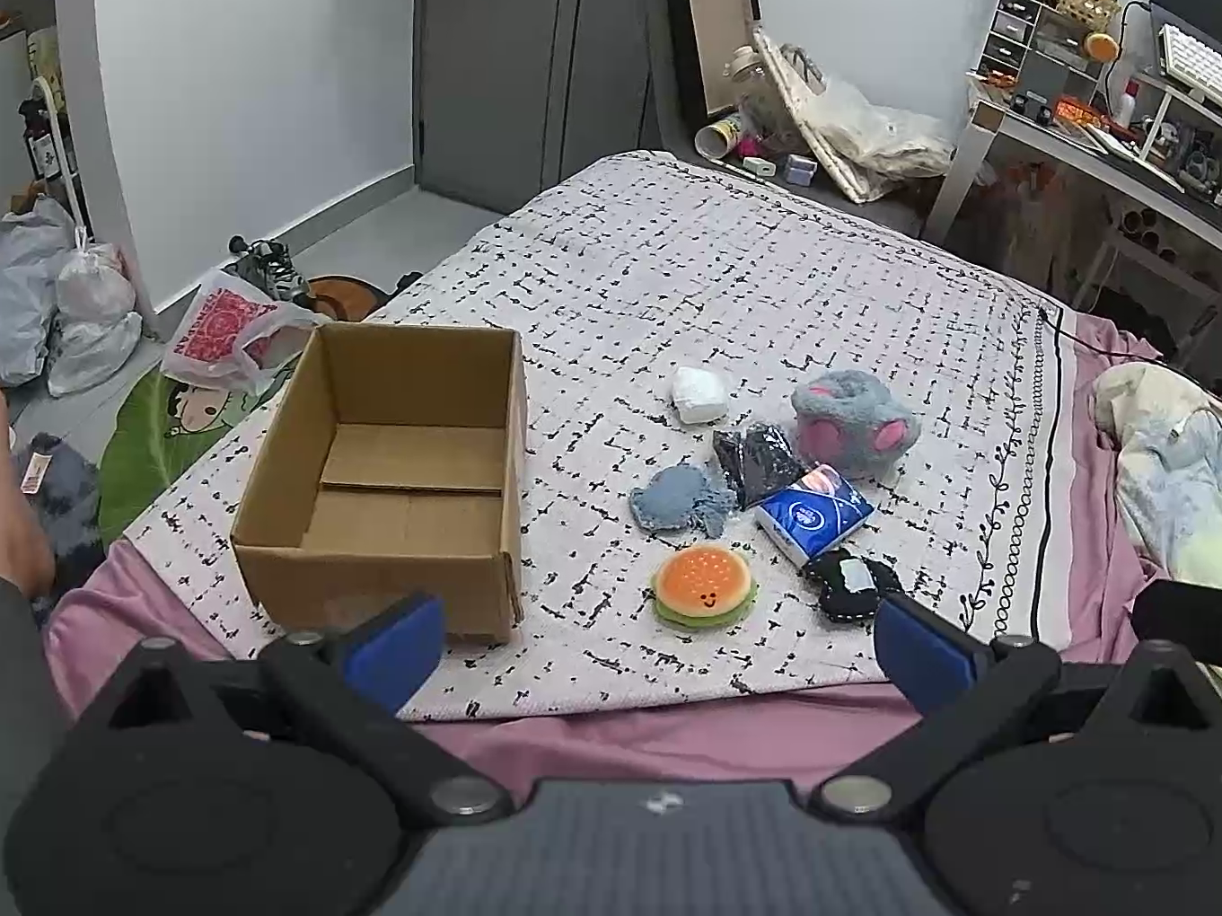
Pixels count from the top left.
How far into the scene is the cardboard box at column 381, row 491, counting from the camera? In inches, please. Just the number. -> 17.4
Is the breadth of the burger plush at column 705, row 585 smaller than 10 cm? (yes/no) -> yes
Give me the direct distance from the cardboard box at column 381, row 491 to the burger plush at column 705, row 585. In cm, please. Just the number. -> 23.6
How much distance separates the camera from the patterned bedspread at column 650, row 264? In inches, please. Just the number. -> 27.3
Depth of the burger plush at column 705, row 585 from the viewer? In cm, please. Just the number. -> 39.0
